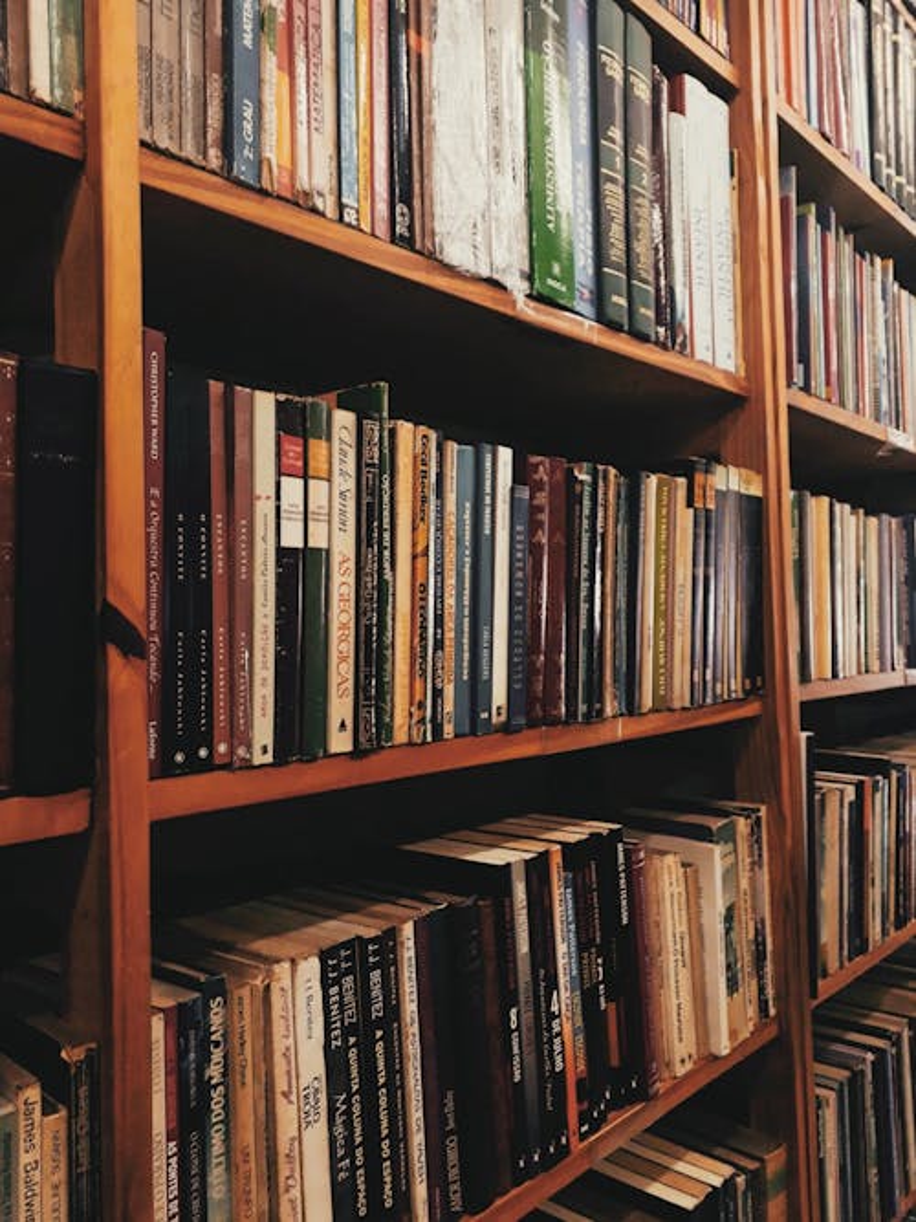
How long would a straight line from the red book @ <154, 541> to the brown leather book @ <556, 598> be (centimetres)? As the crow flies, the red book @ <154, 541> to the brown leather book @ <556, 598> is 34.7 centimeters.
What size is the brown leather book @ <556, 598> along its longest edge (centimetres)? Along its longest axis, the brown leather book @ <556, 598> measures 19.2 centimeters.
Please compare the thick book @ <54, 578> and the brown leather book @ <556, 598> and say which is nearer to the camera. Of the thick book @ <54, 578> and the brown leather book @ <556, 598>, the shallower in depth is the thick book.
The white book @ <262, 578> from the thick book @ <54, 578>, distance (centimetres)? Measured point to point, the white book @ <262, 578> and the thick book @ <54, 578> are 13.3 centimeters apart.
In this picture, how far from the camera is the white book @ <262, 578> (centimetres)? Along the camera's viewing axis, the white book @ <262, 578> is 82.1 centimeters out.
